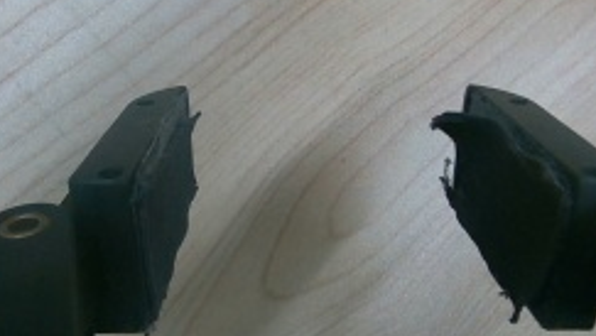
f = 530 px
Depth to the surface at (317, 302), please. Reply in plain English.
135mm, roughly.
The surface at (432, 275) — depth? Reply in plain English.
That's 139mm.
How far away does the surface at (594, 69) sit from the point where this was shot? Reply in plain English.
Estimated at 148mm.
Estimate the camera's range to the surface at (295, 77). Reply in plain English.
Estimated at 137mm.
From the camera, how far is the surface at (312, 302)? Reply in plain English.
134mm or so.
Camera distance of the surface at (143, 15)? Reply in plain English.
It's 134mm away.
